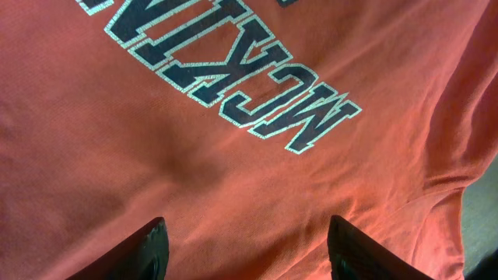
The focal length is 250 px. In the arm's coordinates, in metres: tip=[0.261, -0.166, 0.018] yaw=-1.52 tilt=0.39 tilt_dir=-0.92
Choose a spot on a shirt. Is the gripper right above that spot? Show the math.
Shirt: pixel (233, 179)
Going straight down, the gripper lands at: (229, 198)
Gap right in the image: about 0.002 m
Gap up in the image: about 0.010 m
Image right, in the arm's axes = (cos(yaw), sin(yaw)) = (cos(-1.52), sin(-1.52)) = (0.051, -0.999)
Image up, in the arm's axes = (-sin(yaw), cos(yaw)) = (0.999, 0.051)
Move = gap right * image right + gap up * image up = 0.002 * (0.051, -0.999) + 0.010 * (0.999, 0.051) = (0.010, -0.001) m
Goal = tip + move = (0.261, -0.166) + (0.010, -0.001) = (0.271, -0.167) m
Distance to move = sqrt(0.010^2 + (-0.001)^2) = 0.010 m
Lined up (within 0.02 m)? 0.010 < 0.02, so yes
